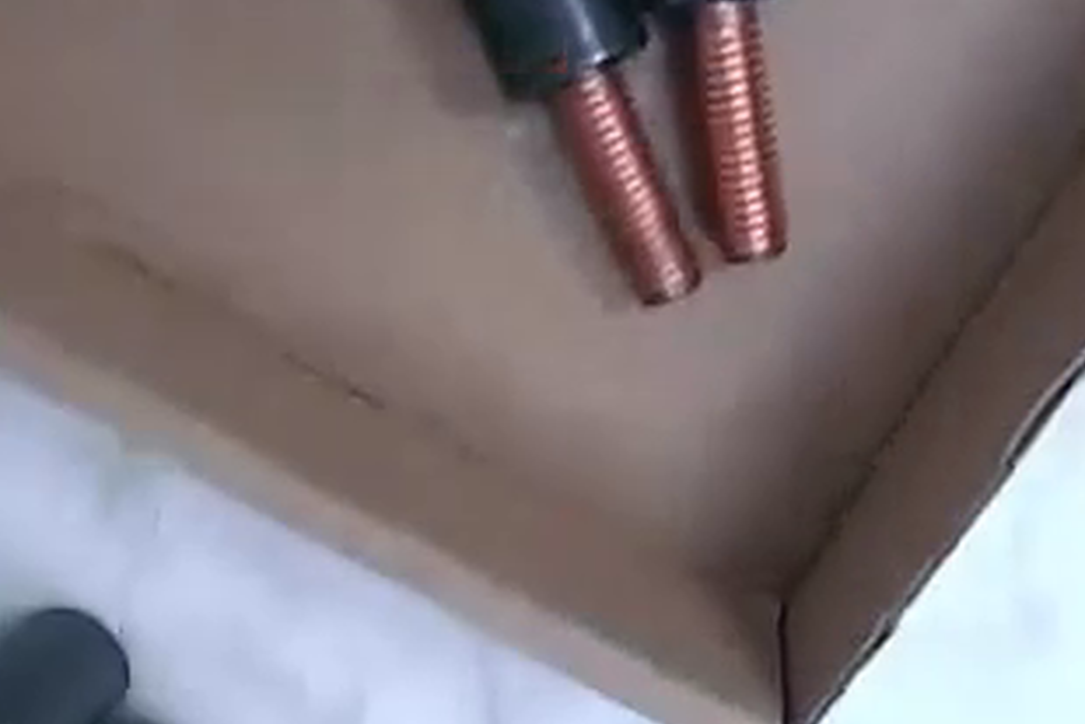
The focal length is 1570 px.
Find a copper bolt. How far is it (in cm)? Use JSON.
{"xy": [596, 124], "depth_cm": 17.9}
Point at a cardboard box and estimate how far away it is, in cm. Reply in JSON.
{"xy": [68, 36], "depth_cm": 18.6}
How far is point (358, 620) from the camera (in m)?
0.210
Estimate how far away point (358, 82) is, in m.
0.188
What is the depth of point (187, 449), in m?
0.164
